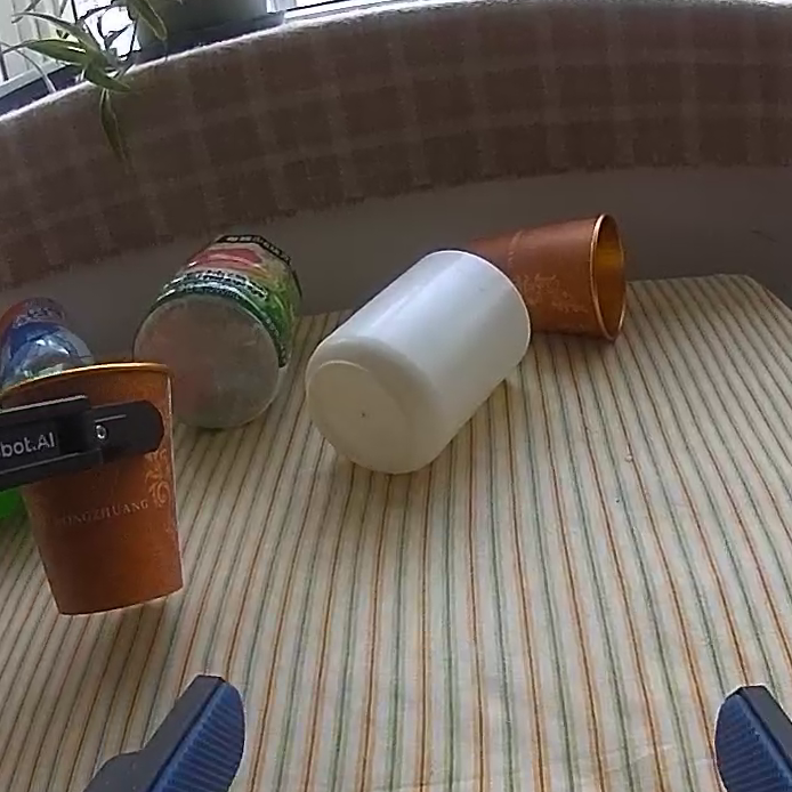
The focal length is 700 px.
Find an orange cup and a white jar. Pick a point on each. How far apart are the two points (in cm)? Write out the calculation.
Orange cup: pixel (103, 526), depth ≈ 22.1 cm
White jar: pixel (395, 382), depth ≈ 28.5 cm
Gap across the image ≈ 11.2 cm
Depth gap = 28.5 - 22.1 = 6.4 cm
Straight-line distance = sqrt(gap across the image^2 + depth gap^2) = sqrt(11.2^2 + 6.4^2) = 12.9 cm
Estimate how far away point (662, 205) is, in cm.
48.3
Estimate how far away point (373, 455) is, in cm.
31.5
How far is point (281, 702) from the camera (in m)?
0.24
